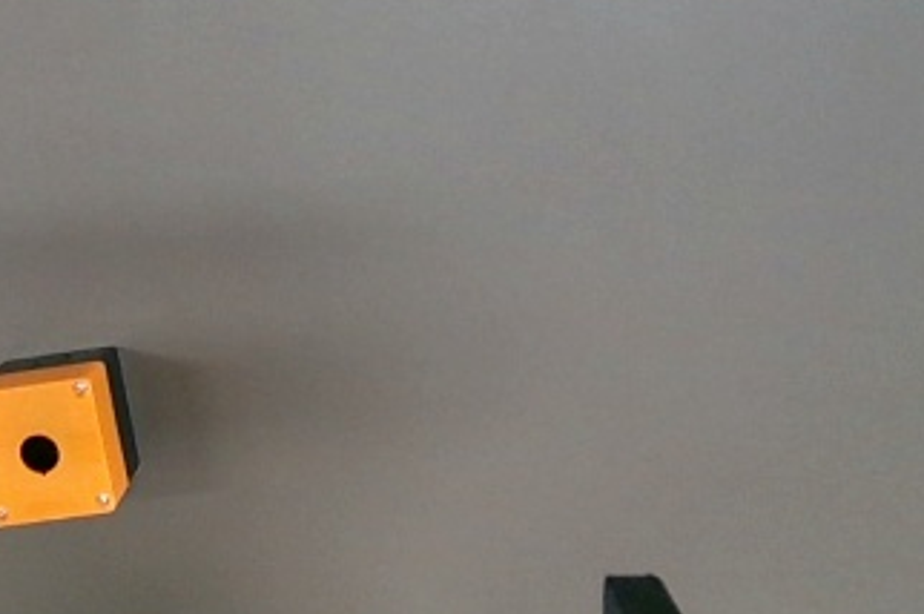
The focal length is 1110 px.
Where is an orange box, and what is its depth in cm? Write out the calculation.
Pixel: (47, 417)
Edges: (37, 360), (66, 518)
Size in pixels = sqrt((66 - 37)**2 + (518 - 360)**2) = 161 px
Actual size ~ 8.9 cm
Depth = focal length * actual size / size in pixels = 1110 * 8.9 / 161 = 61.4 cm
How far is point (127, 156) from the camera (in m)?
0.64
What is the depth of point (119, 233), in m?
0.65
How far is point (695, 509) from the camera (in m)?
0.66
